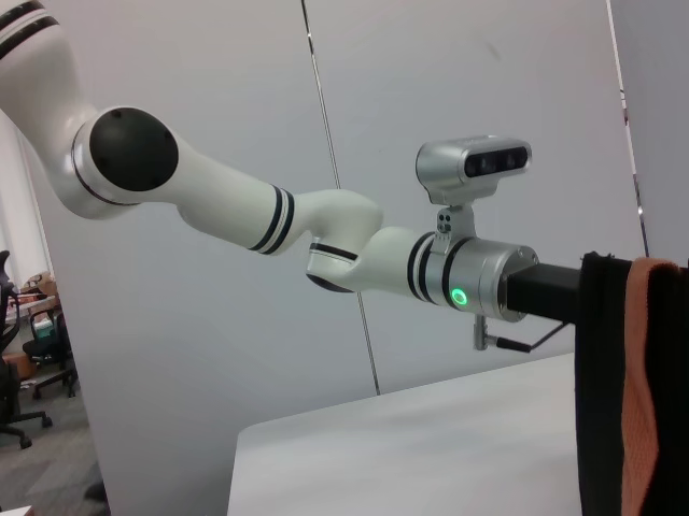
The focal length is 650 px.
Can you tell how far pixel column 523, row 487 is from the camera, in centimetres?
58.8

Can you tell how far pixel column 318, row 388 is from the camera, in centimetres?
91.2

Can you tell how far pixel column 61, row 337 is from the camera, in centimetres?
463.9

